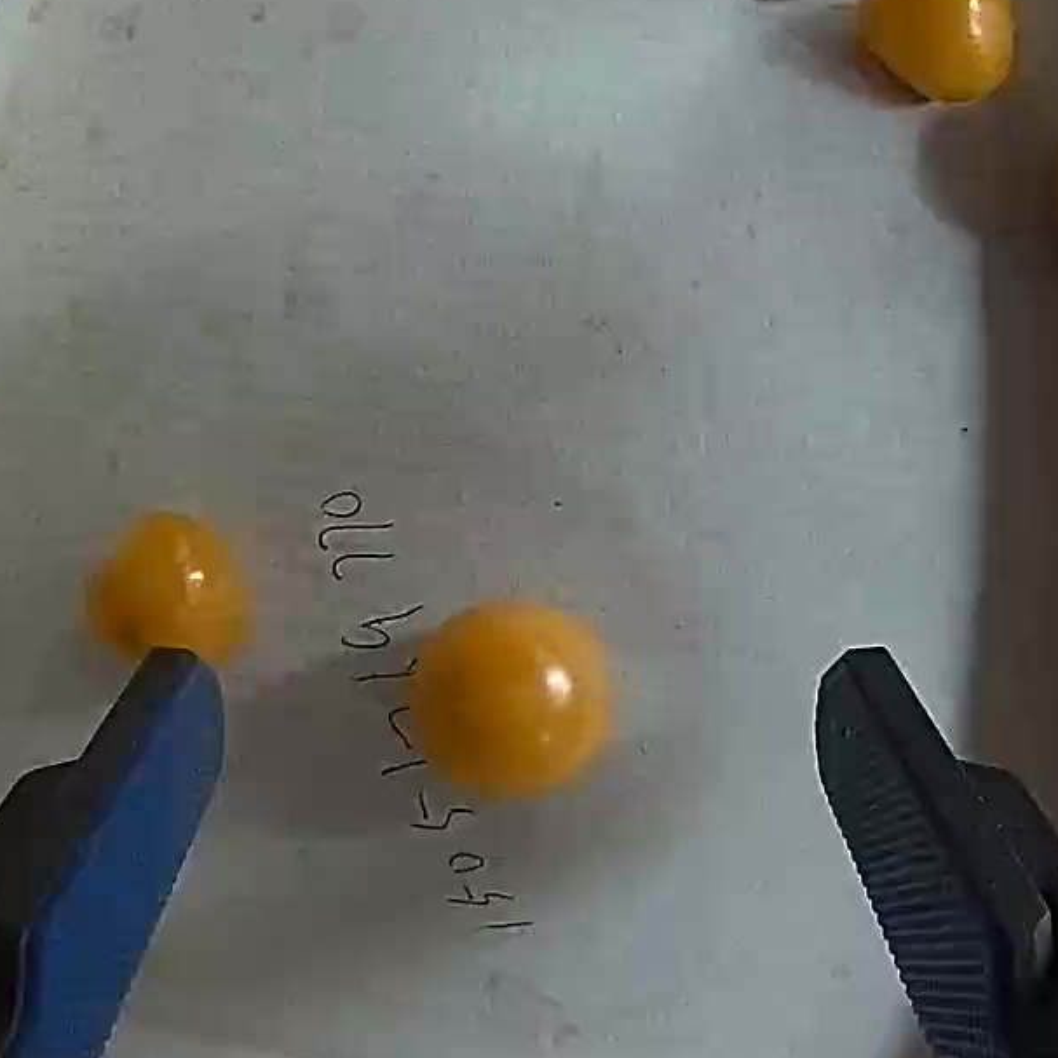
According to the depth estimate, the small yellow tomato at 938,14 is 5.5 in from the camera.
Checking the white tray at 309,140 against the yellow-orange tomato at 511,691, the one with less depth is the yellow-orange tomato.
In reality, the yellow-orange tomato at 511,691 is 0.9 in wide.
